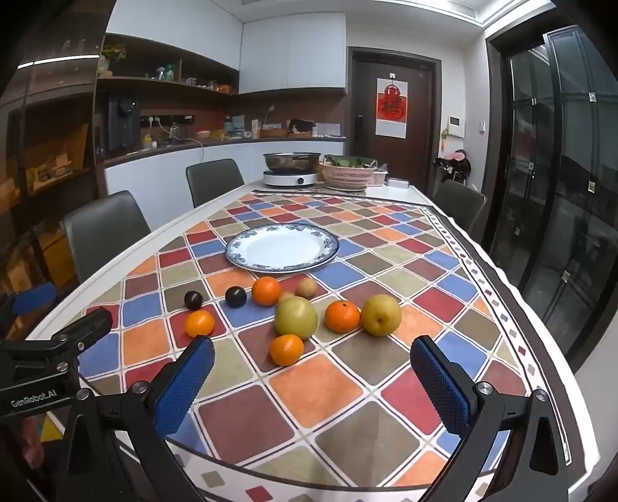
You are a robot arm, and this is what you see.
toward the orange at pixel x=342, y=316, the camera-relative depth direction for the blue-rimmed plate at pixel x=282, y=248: closer
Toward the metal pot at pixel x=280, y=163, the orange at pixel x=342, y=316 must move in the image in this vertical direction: up.
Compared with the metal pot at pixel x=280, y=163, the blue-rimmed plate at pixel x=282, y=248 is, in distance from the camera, closer.
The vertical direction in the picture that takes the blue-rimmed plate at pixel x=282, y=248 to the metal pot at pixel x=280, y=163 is up.
